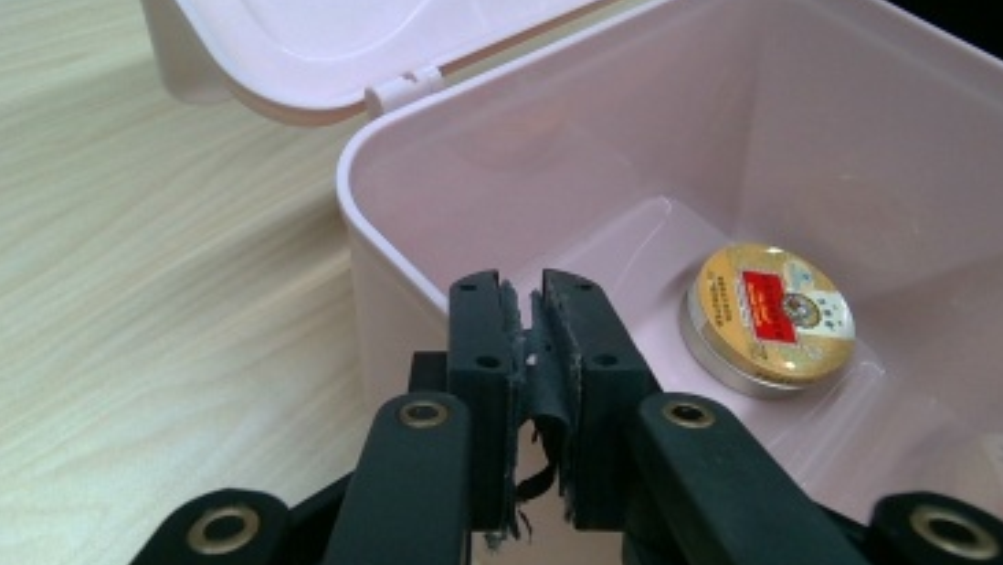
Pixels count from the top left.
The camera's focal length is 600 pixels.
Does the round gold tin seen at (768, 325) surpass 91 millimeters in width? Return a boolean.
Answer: false
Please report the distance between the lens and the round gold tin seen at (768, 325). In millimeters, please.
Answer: approximately 246 millimeters
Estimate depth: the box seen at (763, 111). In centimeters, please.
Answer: approximately 26.0 centimeters
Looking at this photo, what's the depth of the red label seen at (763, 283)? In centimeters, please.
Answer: approximately 25.8 centimeters
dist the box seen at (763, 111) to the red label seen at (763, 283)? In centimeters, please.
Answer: approximately 7.6 centimeters
